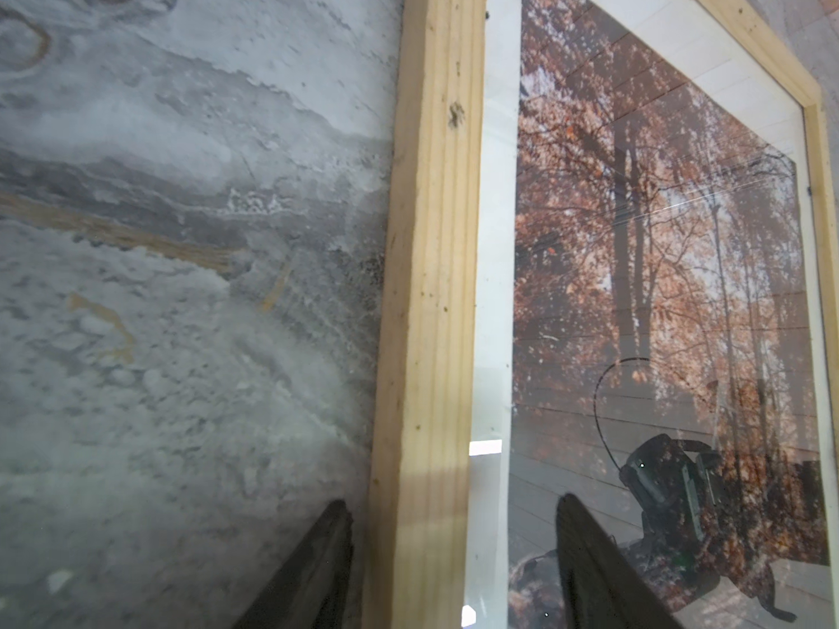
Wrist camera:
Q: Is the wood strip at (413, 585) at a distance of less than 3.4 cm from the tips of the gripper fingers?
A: Yes
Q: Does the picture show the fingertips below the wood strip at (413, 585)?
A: No
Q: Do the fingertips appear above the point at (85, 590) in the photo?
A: Yes
